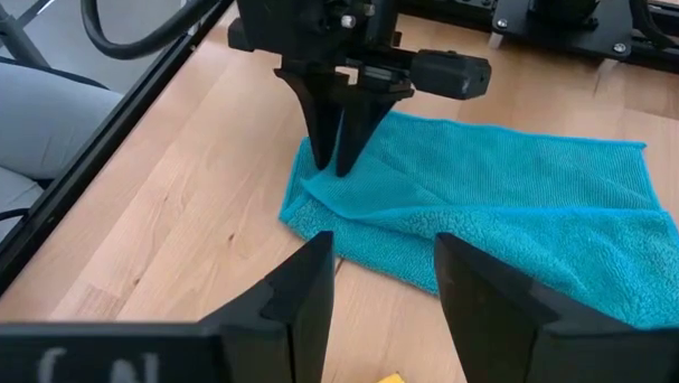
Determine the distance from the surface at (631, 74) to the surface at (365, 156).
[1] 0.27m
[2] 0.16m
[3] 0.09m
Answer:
1
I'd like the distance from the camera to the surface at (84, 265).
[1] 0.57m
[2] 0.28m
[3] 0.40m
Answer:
2
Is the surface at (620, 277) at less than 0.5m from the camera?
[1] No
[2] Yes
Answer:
2
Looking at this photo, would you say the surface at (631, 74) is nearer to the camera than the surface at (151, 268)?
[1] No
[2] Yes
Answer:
1
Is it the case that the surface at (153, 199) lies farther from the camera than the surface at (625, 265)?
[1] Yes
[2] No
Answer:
1
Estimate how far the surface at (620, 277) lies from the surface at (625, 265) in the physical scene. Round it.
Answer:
0.01m
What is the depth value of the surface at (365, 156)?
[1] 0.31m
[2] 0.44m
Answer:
1
